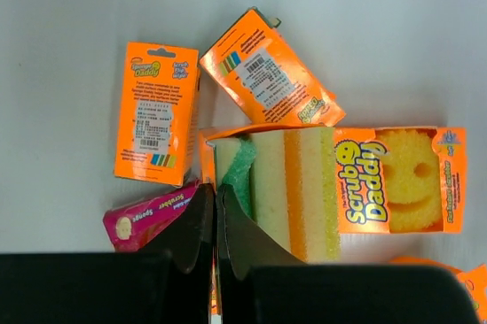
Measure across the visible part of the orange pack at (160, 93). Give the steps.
Physical size: about 12.8 cm
Edges: (152, 180), (165, 46)
Size in the image = sqrt((165 - 152)^2 + (180 - 46)^2) = 135 px
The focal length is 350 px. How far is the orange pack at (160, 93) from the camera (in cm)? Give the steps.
Depth = focal length * physical size / size in the image = 350 * 12.8 / 135 = 33.2 cm
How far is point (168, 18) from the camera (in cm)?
37.3
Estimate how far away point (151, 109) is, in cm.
32.9
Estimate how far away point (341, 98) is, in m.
0.37
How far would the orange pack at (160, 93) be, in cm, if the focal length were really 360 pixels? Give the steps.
Depth = focal length * physical size / size in the image = 360 * 12.8 / 135 = 34.1 cm
